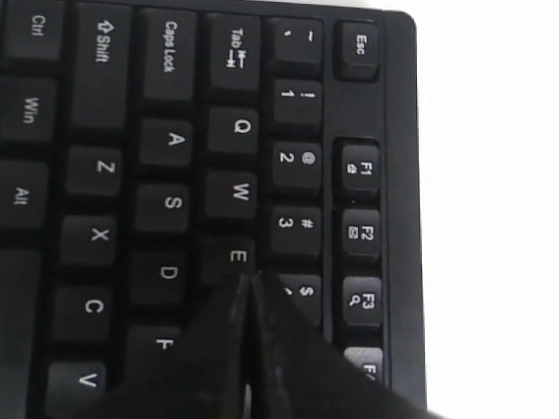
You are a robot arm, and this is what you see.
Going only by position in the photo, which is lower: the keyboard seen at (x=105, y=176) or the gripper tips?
the gripper tips
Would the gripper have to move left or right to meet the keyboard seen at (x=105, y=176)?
left
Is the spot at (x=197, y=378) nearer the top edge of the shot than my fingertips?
no
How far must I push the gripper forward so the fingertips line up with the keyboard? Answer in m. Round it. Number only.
0.03
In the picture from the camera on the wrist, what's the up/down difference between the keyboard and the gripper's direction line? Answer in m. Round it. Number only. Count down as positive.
-0.03
